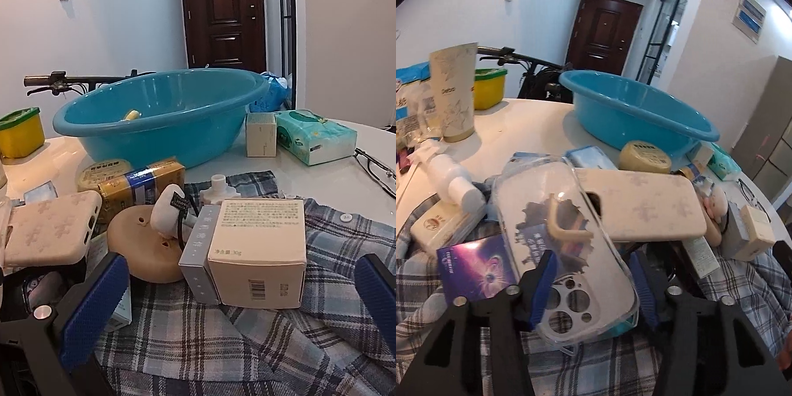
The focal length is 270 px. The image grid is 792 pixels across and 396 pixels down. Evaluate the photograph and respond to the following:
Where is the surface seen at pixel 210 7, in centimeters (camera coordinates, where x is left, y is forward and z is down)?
(-8.1, 319.6, -274.5)

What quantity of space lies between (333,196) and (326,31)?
4.383 ft

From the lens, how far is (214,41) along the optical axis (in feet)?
11.53

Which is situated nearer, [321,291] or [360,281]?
[360,281]

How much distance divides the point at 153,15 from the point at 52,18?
160.4 cm

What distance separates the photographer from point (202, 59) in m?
3.69

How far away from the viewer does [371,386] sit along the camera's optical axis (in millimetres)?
109

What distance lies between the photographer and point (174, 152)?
32.4 centimetres

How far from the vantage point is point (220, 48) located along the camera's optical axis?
3564 millimetres

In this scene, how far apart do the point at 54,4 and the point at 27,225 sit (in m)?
1.35

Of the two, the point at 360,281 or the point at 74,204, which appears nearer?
the point at 360,281

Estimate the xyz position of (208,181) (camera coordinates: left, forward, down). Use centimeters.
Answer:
(-1.3, 34.0, -2.1)

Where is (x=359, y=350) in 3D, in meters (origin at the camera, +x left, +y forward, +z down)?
(-0.100, 0.133, 0.104)

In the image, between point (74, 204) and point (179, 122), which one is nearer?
point (74, 204)

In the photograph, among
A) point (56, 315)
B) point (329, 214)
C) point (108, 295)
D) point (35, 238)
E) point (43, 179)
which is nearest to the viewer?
point (56, 315)

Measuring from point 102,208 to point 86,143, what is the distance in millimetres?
146

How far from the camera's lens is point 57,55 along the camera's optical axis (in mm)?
1083

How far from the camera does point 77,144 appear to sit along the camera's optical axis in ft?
1.69

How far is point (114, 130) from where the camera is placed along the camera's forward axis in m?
0.27

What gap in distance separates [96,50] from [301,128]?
156.2 centimetres

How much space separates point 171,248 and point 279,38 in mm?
3181

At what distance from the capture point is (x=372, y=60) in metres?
1.15

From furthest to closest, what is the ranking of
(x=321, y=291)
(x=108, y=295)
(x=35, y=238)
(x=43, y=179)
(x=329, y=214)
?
(x=43, y=179)
(x=329, y=214)
(x=35, y=238)
(x=321, y=291)
(x=108, y=295)
